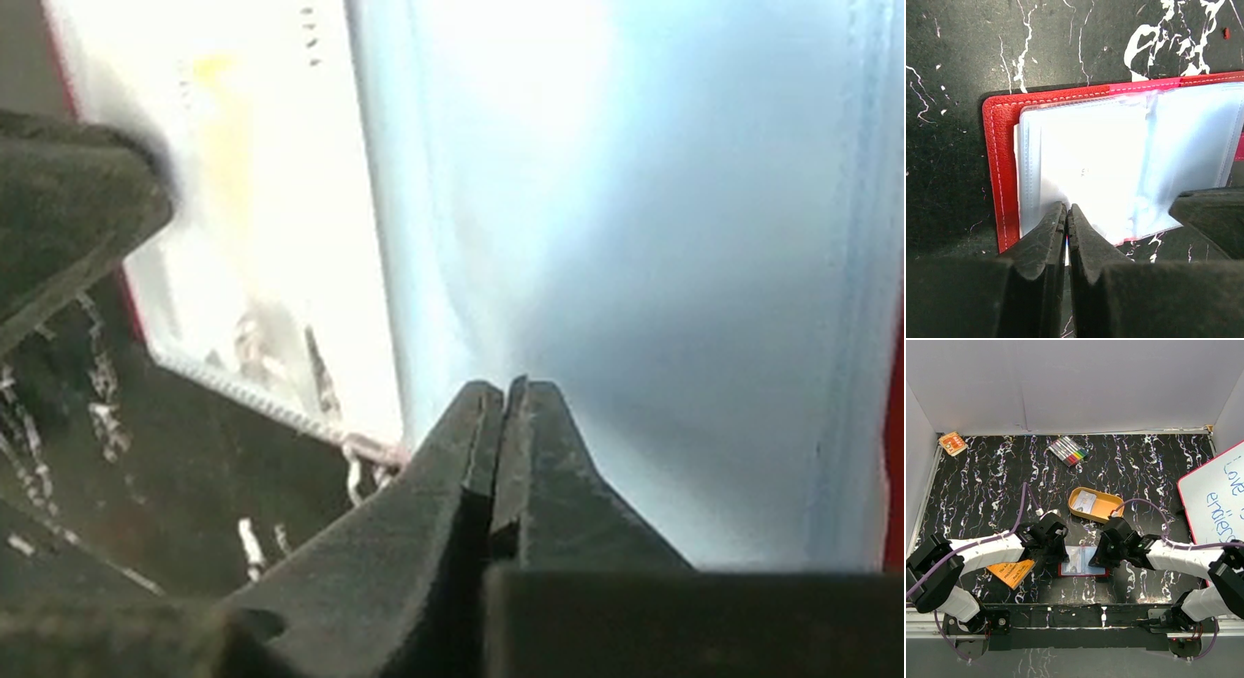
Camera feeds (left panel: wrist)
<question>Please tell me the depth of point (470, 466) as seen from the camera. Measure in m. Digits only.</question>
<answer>0.113</answer>
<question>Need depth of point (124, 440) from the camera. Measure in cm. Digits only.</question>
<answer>27.0</answer>
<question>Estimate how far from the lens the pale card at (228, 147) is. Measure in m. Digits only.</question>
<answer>0.171</answer>
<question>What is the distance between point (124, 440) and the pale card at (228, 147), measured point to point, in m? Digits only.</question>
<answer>0.117</answer>
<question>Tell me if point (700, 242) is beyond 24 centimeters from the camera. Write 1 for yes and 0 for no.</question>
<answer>0</answer>
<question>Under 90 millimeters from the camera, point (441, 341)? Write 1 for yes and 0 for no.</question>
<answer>0</answer>
